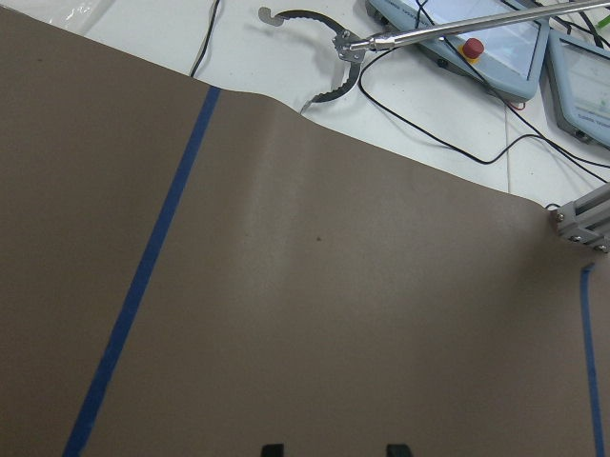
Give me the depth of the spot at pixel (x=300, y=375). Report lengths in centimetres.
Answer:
Somewhere near 31.5 cm.
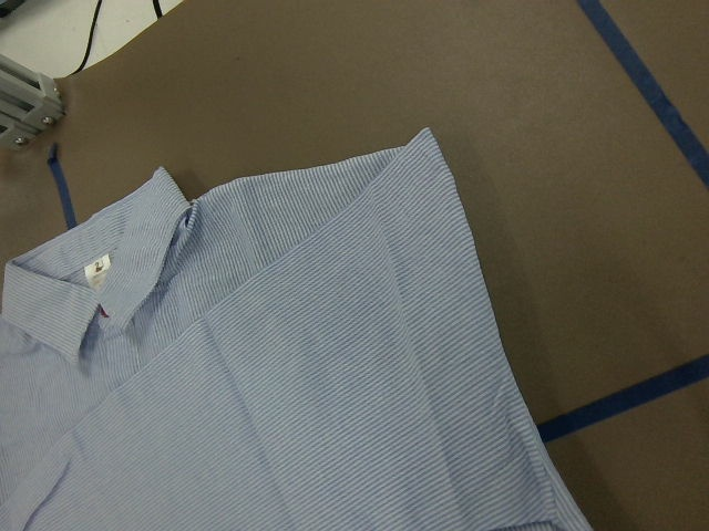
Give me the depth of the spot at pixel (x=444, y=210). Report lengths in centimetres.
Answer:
Somewhere near 30.1 cm.
